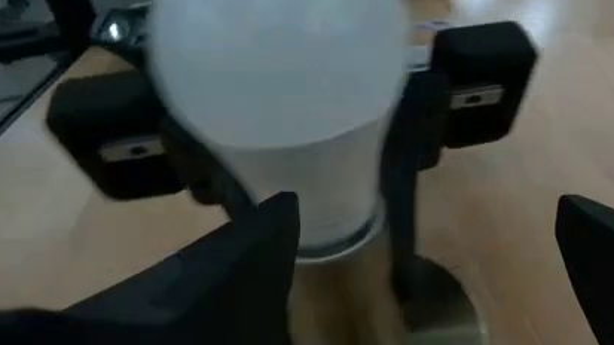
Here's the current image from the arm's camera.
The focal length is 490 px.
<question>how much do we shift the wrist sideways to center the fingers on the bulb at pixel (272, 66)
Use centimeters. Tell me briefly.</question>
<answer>That's 3.3 cm left.</answer>
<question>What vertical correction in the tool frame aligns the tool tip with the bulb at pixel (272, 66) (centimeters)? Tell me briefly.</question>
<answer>Just 3.2 cm up.</answer>
